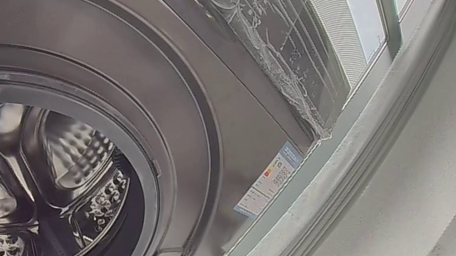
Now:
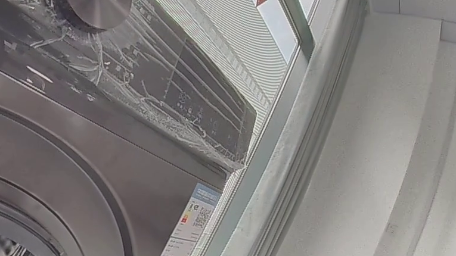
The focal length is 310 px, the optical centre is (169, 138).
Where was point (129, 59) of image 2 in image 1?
[259, 6]
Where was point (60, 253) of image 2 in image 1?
[157, 174]
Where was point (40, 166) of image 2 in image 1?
[163, 87]
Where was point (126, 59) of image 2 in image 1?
[257, 6]
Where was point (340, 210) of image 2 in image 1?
[392, 219]
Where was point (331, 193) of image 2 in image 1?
[387, 200]
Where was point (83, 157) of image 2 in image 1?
[201, 88]
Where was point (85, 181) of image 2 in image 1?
[196, 112]
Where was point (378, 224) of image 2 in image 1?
[427, 242]
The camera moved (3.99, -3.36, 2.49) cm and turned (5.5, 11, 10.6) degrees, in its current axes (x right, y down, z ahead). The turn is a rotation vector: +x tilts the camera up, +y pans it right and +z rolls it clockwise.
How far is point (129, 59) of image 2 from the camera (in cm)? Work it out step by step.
In image 1: (259, 6)
Lens distortion: too large to triangulate
Depth ~ 24.4 cm
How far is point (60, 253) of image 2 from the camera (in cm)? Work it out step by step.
In image 1: (157, 174)
Lens distortion: too large to triangulate
Depth ~ 26.1 cm
